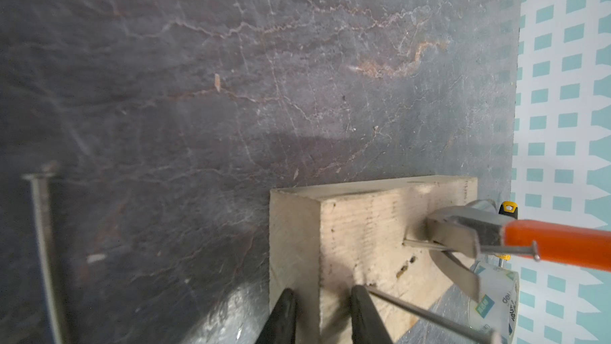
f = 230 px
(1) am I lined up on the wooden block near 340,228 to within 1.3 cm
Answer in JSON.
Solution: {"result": false}
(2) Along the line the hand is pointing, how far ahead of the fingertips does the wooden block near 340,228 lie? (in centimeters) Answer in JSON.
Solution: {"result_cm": 0.8}
